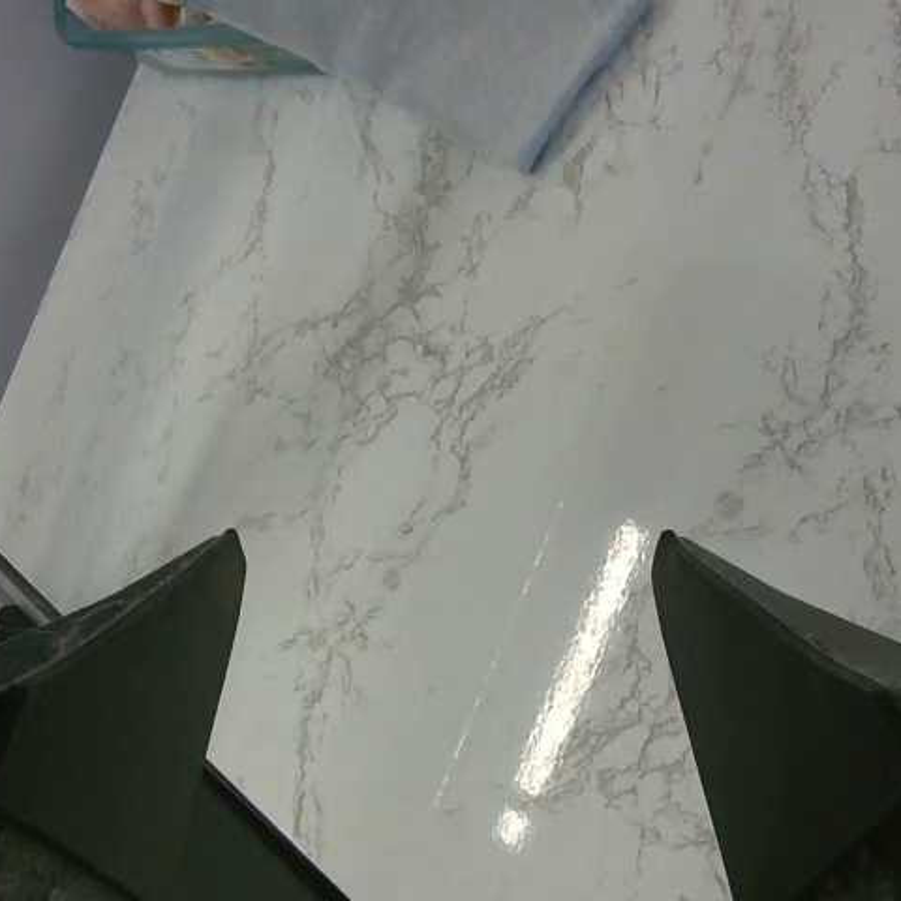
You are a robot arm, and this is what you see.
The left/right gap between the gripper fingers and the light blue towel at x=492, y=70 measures 2.7 cm to the right.
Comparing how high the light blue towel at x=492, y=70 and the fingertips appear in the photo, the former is higher.
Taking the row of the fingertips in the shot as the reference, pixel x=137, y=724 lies below it.
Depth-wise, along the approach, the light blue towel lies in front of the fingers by 37.2 cm.
